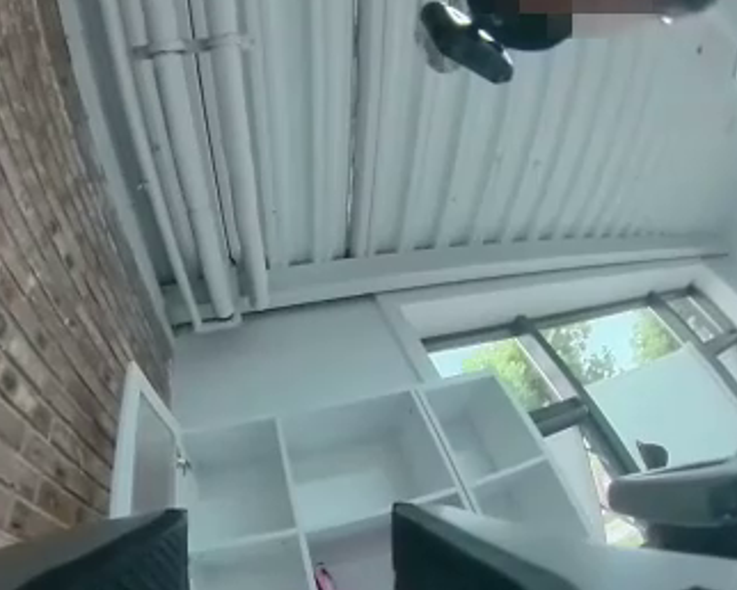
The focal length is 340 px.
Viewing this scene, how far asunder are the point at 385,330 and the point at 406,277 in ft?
1.102

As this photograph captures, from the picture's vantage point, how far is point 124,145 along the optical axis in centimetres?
97.5

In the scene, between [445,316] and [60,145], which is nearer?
[60,145]

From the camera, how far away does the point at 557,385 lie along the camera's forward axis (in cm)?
201.9

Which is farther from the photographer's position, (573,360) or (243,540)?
(573,360)

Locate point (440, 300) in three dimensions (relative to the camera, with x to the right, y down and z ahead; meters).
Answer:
(0.389, 0.027, 1.897)

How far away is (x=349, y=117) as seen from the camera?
1.436 m

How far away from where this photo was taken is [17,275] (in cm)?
39.0

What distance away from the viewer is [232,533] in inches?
30.36

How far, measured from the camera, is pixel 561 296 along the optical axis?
91.81 inches

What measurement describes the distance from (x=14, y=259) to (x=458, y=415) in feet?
4.214

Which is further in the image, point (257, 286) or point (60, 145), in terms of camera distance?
point (257, 286)

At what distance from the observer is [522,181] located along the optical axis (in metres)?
1.981

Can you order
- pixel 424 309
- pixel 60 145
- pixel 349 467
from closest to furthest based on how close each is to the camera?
pixel 60 145 → pixel 349 467 → pixel 424 309

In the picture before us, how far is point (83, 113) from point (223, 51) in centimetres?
42.3

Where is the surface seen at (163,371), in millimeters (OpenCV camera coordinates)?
(-780, 282, 1145)

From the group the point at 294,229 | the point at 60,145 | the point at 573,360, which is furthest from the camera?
the point at 573,360

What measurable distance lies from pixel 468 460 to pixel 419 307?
3.042 feet

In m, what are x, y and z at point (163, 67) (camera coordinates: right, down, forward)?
(-0.501, -0.628, 0.744)

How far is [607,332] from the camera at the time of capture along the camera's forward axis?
2.582 m

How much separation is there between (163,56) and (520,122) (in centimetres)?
165.3

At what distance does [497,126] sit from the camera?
5.587 feet

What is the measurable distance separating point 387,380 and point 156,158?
3.935 feet
